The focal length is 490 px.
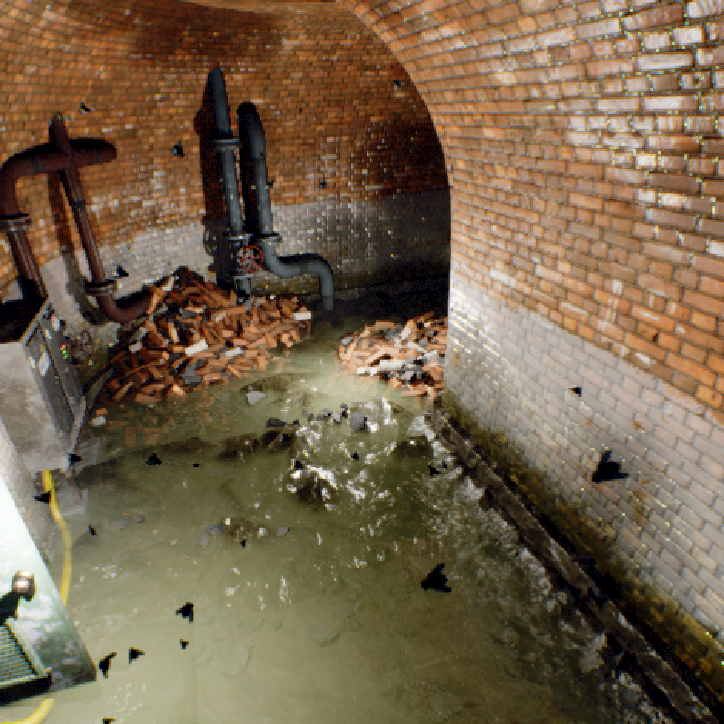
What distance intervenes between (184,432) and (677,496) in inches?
218

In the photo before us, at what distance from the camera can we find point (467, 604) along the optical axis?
4.03 meters

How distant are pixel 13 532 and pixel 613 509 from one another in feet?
12.5

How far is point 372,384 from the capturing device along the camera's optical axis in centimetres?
703

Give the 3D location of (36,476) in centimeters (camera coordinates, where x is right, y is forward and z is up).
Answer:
(-313, 444, -111)

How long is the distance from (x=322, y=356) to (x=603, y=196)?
528 cm

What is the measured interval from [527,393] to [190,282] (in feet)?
18.9

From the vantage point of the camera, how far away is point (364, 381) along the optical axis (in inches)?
280

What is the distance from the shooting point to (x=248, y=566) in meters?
4.25

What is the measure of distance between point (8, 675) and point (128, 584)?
135 centimetres

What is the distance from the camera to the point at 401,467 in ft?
17.7

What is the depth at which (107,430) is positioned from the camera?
20.1 ft

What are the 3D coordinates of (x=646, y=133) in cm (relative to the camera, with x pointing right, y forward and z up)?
(139, 267, 111)

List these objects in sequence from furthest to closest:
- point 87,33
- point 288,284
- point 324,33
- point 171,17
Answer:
point 288,284 → point 324,33 → point 171,17 → point 87,33

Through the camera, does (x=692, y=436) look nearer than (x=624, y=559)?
Yes

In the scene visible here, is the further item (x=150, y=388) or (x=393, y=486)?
(x=150, y=388)

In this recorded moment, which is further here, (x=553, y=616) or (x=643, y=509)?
(x=553, y=616)

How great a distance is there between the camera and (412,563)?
4.48 metres

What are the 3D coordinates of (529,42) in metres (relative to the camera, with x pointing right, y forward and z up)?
(0.91, 2.98, 1.74)

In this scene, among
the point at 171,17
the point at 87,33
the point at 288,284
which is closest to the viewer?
the point at 87,33

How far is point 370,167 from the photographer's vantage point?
9200mm

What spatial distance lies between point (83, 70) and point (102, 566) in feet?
17.0

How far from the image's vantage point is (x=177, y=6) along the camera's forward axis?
552 centimetres
